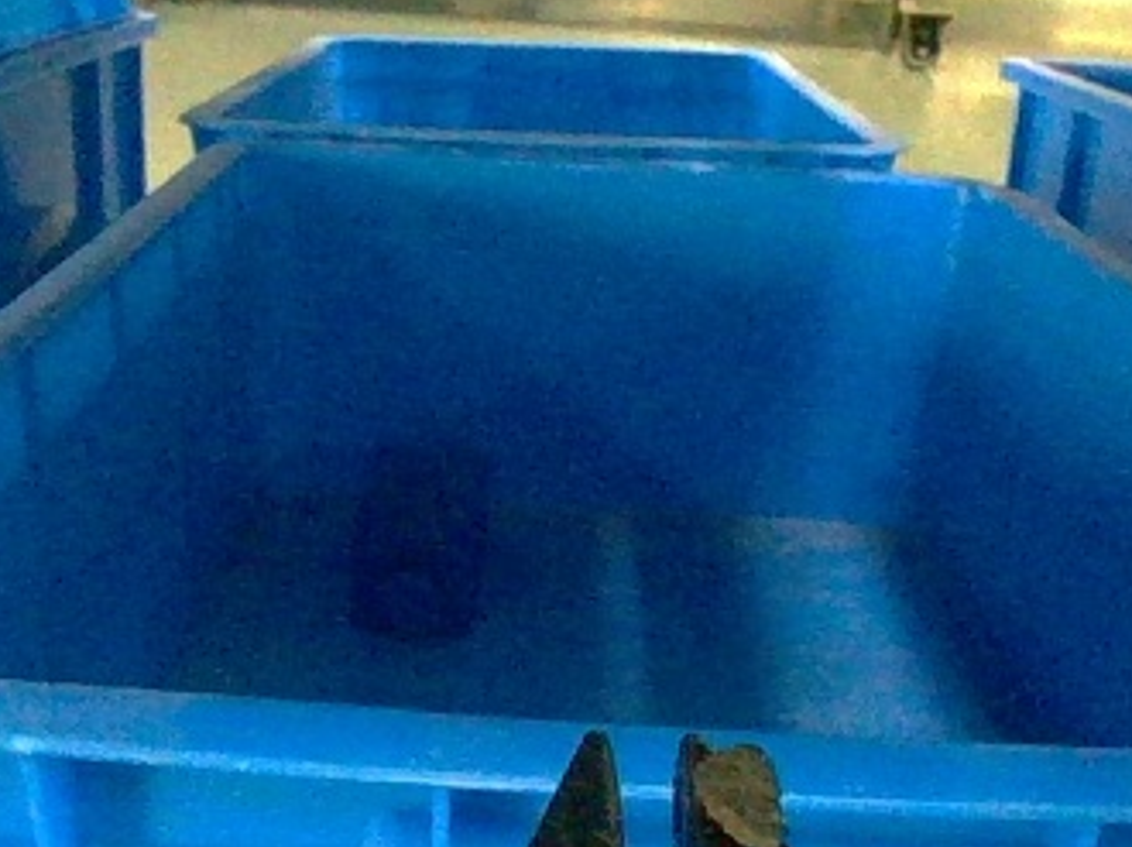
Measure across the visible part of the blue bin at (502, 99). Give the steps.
Actual size ≈ 32.0 cm
Edge pixels: (228, 91), (849, 111)
Size in the image = √((849 − 228)² + (111 − 91)²) = 621 px
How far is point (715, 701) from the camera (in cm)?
49.2
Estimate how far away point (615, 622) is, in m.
0.54
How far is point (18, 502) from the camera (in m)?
0.31
